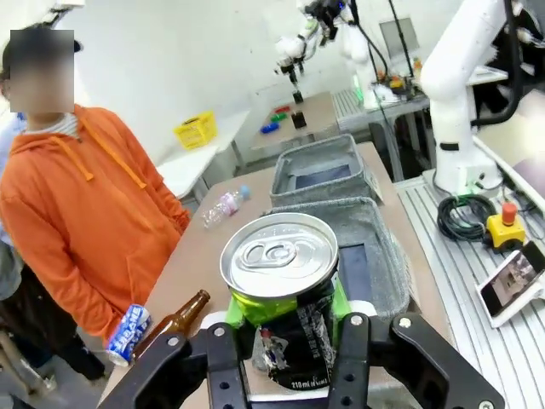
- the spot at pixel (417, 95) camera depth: 172 cm.
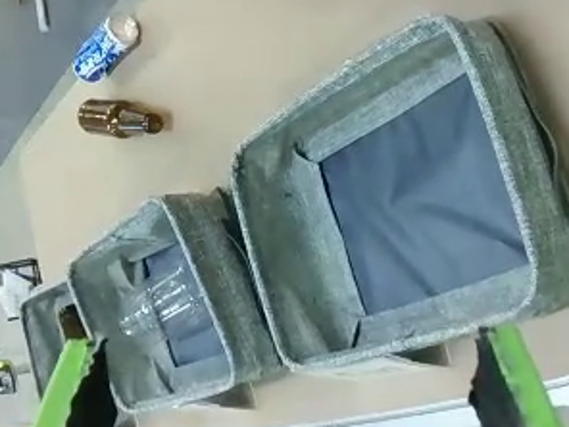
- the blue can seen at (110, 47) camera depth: 93 cm.
